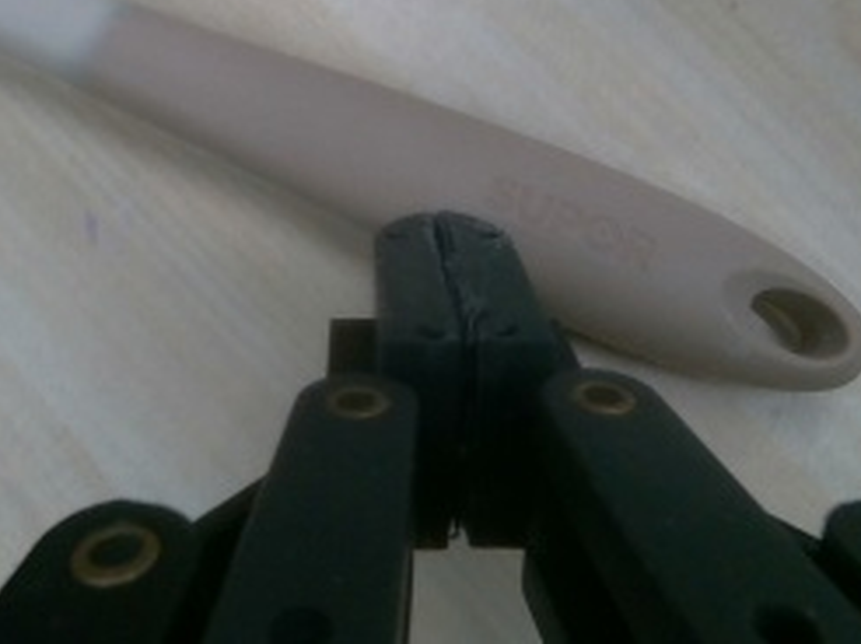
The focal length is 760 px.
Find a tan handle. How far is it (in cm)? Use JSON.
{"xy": [652, 274], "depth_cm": 9.3}
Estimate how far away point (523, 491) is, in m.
0.077
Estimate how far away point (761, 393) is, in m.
0.117
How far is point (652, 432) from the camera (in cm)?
6.7
